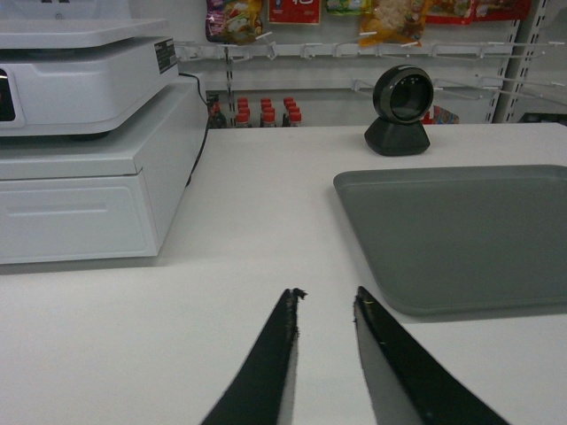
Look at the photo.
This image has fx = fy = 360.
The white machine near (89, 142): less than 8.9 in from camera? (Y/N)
N
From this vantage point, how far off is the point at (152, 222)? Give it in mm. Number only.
320
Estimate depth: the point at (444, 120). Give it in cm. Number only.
99.3
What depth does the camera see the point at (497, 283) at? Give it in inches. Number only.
12.3
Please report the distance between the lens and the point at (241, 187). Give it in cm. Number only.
49.4
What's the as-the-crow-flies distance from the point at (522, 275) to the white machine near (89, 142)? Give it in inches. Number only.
15.8
